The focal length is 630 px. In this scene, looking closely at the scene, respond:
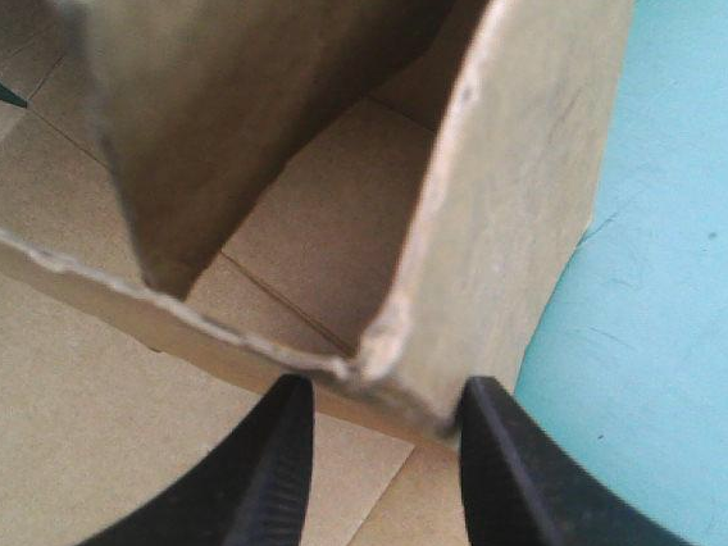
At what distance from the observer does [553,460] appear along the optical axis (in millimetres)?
89

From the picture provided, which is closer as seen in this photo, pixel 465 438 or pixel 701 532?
pixel 465 438

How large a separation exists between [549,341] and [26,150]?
0.273 metres

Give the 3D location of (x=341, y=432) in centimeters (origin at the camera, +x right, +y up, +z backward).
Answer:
(-0.9, -6.3, -25.5)

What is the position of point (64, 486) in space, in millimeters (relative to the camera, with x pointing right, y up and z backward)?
(-127, -91, -279)

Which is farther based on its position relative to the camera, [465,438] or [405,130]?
[405,130]

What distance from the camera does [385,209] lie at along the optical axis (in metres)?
0.270

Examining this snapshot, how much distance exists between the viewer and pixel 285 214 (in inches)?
11.01

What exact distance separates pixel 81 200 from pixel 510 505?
0.284 meters

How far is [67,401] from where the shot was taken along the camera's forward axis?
288 millimetres

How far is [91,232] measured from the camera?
1.008 feet

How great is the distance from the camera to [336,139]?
0.282 meters

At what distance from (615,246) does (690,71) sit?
0.081 metres

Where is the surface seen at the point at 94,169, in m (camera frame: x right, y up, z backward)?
(-0.132, 0.051, -0.316)

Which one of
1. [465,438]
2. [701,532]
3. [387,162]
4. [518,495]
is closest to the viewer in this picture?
[518,495]

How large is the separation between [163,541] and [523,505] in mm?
42

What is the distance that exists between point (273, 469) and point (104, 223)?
25.2cm

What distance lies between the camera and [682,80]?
10.09 inches

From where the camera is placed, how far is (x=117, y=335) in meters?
0.290

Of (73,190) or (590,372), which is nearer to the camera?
(590,372)

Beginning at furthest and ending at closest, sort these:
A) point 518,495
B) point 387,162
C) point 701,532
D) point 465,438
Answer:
point 387,162
point 701,532
point 465,438
point 518,495

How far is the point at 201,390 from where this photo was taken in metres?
0.273

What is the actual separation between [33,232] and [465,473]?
0.273m
